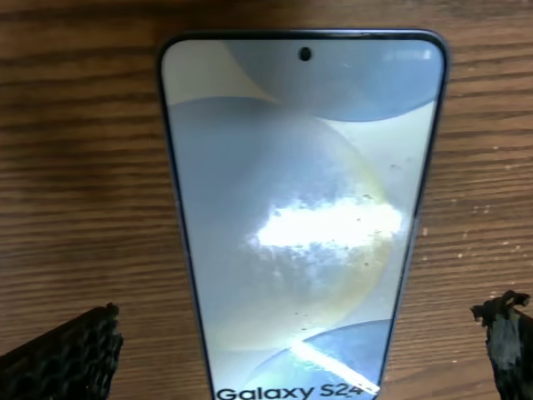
tool-frame up/down offset to the phone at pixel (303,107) (centimeters; use signs: + is down)	-5
